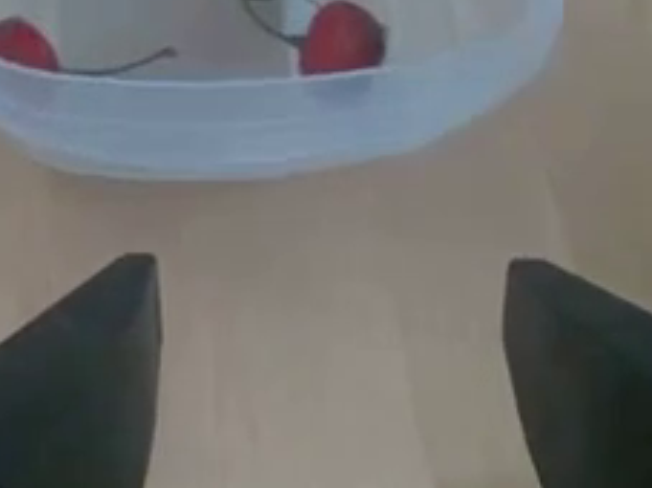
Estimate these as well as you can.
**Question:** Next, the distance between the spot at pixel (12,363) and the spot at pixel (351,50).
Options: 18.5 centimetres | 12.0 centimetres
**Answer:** 18.5 centimetres

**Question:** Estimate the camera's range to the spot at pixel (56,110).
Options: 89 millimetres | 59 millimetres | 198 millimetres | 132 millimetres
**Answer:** 198 millimetres

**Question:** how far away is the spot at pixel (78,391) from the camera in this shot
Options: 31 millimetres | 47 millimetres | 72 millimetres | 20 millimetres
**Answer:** 72 millimetres

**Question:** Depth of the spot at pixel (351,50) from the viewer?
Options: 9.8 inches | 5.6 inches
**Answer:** 9.8 inches

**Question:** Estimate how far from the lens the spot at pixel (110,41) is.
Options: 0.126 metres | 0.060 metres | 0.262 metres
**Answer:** 0.262 metres

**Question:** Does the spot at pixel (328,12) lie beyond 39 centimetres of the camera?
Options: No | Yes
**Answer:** No

